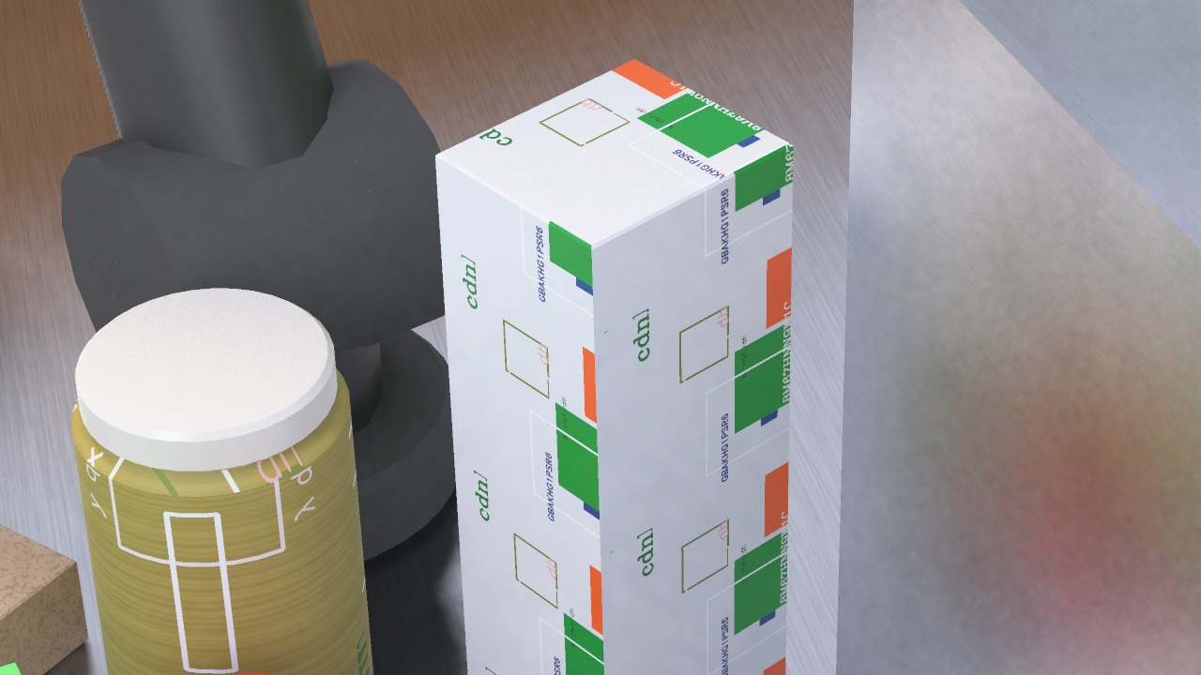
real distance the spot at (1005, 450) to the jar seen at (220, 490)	291 millimeters
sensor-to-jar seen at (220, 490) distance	950 millimeters
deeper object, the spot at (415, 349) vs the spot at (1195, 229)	the spot at (415, 349)
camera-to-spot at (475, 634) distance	997 millimeters
